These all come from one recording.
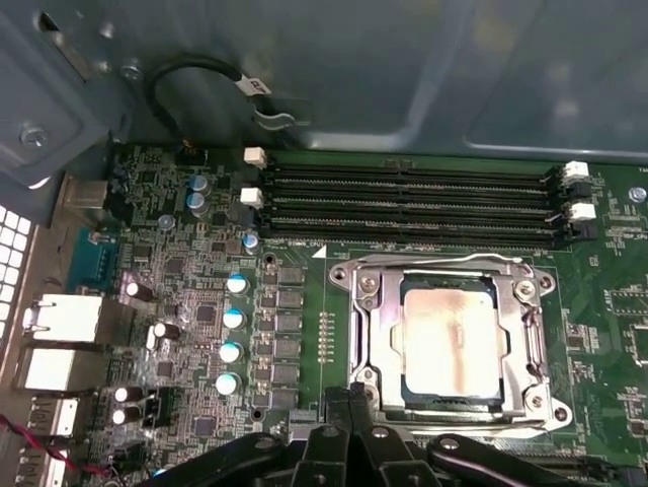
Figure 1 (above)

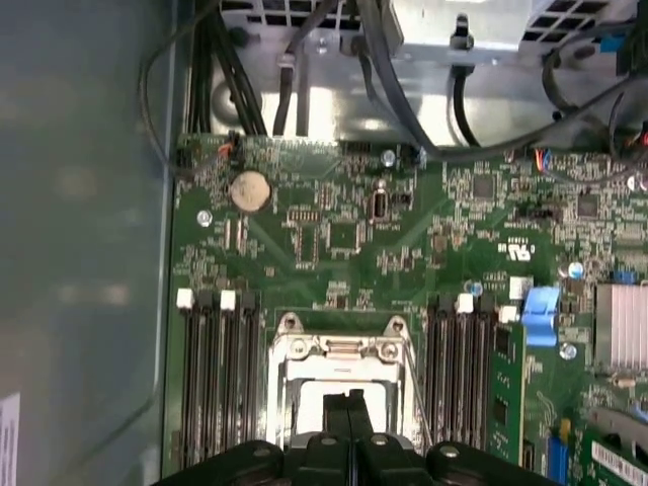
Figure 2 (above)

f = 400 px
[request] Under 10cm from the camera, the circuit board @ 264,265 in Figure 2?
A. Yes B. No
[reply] B.
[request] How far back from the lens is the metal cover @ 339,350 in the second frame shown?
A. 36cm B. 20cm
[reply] B.
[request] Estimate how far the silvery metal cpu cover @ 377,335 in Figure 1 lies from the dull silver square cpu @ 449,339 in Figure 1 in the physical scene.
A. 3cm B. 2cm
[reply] A.
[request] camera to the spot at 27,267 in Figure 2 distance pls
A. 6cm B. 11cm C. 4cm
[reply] B.
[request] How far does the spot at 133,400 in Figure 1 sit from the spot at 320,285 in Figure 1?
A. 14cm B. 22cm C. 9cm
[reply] C.
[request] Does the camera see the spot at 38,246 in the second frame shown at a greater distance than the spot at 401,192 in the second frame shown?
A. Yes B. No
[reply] B.
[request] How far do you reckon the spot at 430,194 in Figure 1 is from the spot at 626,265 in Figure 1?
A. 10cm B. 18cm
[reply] A.
